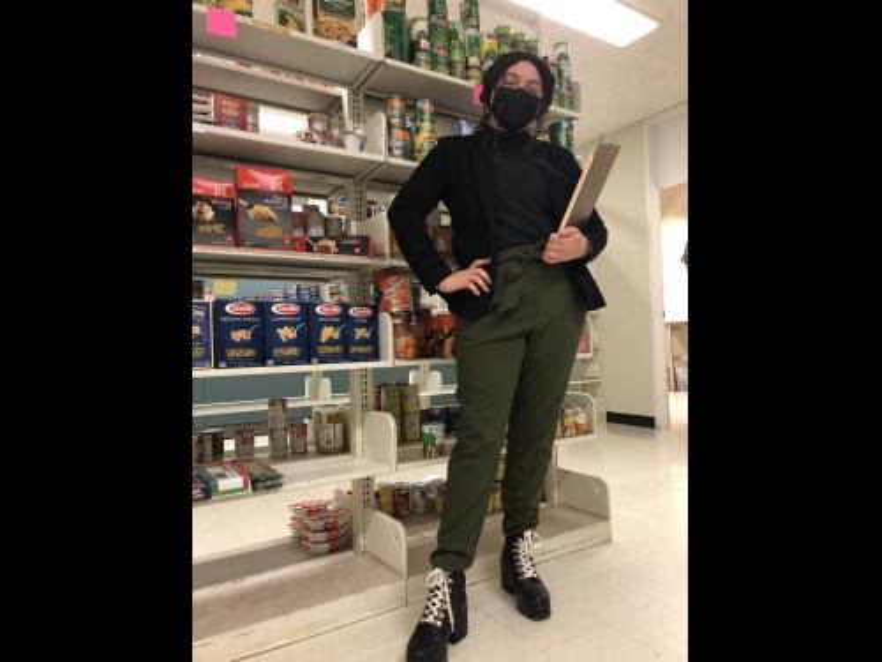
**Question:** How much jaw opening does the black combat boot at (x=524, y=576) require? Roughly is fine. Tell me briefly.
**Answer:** 0.1 m

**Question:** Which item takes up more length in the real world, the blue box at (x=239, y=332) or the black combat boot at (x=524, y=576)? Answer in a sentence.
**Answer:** The black combat boot is bigger in reality.

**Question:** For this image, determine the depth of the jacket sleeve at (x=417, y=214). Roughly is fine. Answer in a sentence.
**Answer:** It's 1.9 m away.

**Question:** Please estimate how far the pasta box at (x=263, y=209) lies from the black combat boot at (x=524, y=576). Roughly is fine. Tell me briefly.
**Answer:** Roughly 1.3 m in a straight line.

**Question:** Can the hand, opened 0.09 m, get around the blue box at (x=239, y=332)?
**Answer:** no

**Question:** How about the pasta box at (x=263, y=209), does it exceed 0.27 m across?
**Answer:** no

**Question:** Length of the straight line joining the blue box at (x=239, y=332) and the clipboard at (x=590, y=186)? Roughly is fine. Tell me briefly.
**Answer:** Roughly 1.1 m in a straight line.

